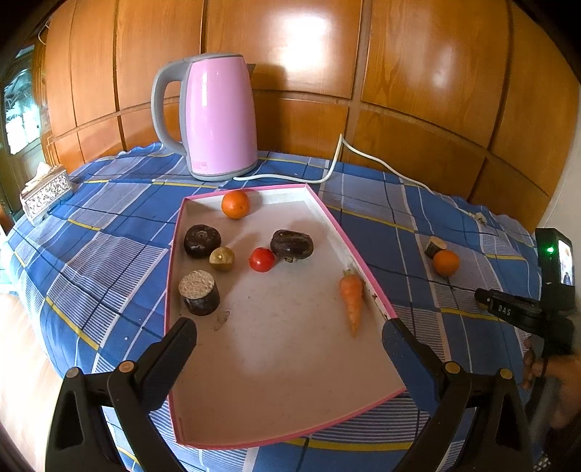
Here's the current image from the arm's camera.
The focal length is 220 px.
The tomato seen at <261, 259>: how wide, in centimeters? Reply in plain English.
To grasp the tomato seen at <261, 259>, the gripper must open about 2.7 cm.
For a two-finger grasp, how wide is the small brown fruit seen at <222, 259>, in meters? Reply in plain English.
To fit around the small brown fruit seen at <222, 259>, the fingers should spread 0.027 m.
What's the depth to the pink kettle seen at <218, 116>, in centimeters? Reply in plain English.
The distance between the lens and the pink kettle seen at <218, 116> is 31.1 cm.
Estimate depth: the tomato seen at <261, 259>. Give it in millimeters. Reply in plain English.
The range from the camera to the tomato seen at <261, 259> is 223 mm.
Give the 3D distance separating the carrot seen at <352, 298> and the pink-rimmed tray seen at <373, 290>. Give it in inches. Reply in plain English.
The actual distance between the carrot seen at <352, 298> and the pink-rimmed tray seen at <373, 290> is close to 0.9 in.
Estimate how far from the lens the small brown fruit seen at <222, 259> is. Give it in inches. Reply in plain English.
The camera is separated from the small brown fruit seen at <222, 259> by 8.6 in.
